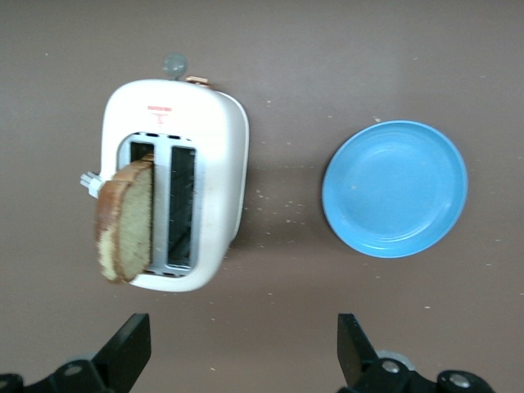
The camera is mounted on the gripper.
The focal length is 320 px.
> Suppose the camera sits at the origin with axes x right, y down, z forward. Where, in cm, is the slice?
[-11.6, 0.4, 26.3]
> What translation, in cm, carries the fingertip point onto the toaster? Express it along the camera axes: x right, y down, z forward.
[-5.7, -13.1, 13.7]
